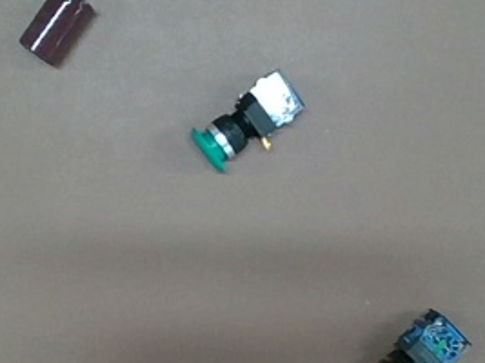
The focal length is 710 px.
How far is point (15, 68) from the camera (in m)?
0.517
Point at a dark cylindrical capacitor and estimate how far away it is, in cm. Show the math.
Pixel: (64, 17)
Endpoints: (38, 10), (77, 36)
Size in pixels = √((77 − 38)² + (36 − 10)²) = 47 px
Physical size ≈ 3.2 cm
Distance = focal length × physical size / size in pixels = 710 × 3.2 / 47 = 48.3 cm
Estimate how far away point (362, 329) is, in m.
0.548
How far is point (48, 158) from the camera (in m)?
0.528
